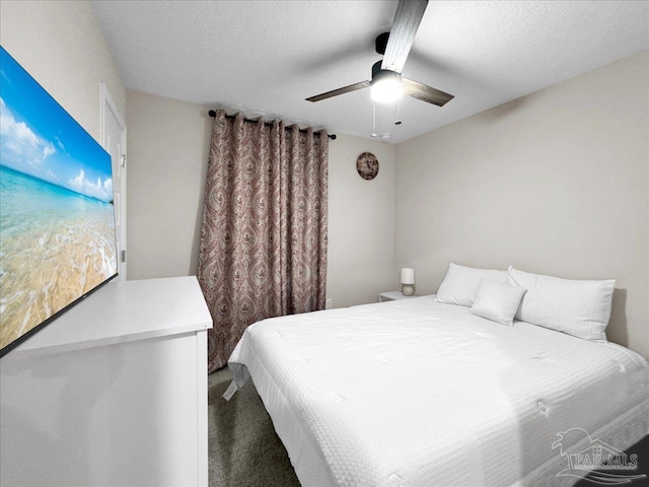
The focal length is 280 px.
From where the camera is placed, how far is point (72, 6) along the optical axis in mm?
1243

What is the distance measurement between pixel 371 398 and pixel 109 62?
2575 millimetres

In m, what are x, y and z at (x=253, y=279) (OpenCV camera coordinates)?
(-0.75, 0.38, 2.92)

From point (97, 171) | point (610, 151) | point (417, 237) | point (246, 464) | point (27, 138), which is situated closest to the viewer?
point (27, 138)

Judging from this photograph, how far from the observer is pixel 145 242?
2557 mm

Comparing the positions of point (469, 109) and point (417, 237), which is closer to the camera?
point (469, 109)

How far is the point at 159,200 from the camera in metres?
2.60

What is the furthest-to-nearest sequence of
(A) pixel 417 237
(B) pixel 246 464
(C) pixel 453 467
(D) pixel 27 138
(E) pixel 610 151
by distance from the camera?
(A) pixel 417 237
(E) pixel 610 151
(B) pixel 246 464
(C) pixel 453 467
(D) pixel 27 138

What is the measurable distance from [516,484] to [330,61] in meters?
2.49

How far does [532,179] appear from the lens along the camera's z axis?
244 centimetres

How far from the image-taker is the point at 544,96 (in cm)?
234

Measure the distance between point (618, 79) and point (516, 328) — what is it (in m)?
1.89

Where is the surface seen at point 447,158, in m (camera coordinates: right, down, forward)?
(1.42, -0.98, 3.20)

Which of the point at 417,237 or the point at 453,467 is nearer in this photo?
the point at 453,467

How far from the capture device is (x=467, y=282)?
2660mm

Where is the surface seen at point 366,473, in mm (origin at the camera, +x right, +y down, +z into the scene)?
(130, 712, 858)

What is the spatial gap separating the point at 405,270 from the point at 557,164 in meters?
1.82

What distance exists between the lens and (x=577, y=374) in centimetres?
141

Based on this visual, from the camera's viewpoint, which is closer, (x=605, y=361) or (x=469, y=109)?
(x=605, y=361)

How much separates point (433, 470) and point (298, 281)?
2312mm

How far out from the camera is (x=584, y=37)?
1711 millimetres

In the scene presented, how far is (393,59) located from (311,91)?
3.46ft

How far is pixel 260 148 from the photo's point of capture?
288 cm
